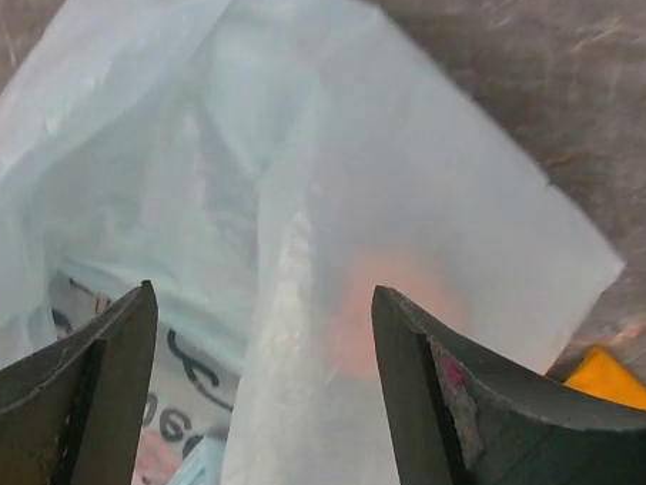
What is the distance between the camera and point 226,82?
256 millimetres.
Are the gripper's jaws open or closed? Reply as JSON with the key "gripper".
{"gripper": "open"}
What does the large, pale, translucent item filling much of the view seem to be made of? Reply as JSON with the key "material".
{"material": "thin plastic"}
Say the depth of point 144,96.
261 millimetres.
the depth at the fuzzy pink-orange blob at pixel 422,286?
252 millimetres.
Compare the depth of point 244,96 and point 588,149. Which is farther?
Point 588,149.
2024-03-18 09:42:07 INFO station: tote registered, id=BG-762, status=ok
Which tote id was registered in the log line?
BG-762
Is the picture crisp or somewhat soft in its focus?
Somewhat soft
